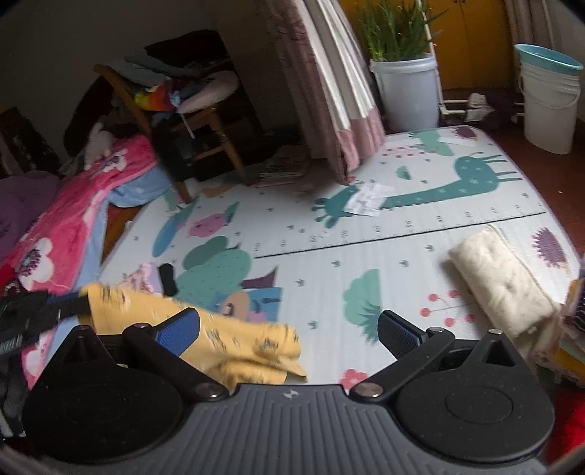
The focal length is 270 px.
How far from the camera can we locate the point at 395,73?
917 mm

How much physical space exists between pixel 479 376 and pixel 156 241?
128.2cm

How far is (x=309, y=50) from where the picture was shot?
1.937 ft

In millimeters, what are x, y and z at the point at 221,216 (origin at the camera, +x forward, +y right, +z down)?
(1131, -286, -125)

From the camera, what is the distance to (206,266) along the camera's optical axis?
934 mm

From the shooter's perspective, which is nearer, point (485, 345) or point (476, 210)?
point (485, 345)

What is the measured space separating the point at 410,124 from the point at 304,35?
73.9 centimetres

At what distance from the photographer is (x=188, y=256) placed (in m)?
1.017

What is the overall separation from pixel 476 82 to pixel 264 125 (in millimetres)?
1280

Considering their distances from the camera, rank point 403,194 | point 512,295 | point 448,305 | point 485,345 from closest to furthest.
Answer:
1. point 485,345
2. point 512,295
3. point 448,305
4. point 403,194

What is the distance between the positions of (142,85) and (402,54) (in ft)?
4.015

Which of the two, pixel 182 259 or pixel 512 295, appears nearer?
pixel 512 295

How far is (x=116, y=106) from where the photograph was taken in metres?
1.105

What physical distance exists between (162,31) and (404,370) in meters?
2.043

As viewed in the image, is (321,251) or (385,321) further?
(321,251)

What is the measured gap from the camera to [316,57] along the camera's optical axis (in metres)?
0.604

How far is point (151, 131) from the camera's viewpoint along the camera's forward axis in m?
1.071

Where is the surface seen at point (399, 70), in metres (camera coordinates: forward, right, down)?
(0.897, 0.469, -0.739)

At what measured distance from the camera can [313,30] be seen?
1.929 ft

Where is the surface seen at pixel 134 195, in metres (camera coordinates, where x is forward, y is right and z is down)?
(1.032, -0.670, -0.221)

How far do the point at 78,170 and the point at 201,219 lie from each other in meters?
0.873

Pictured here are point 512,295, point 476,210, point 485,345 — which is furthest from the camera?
point 476,210

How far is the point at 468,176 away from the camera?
776 millimetres
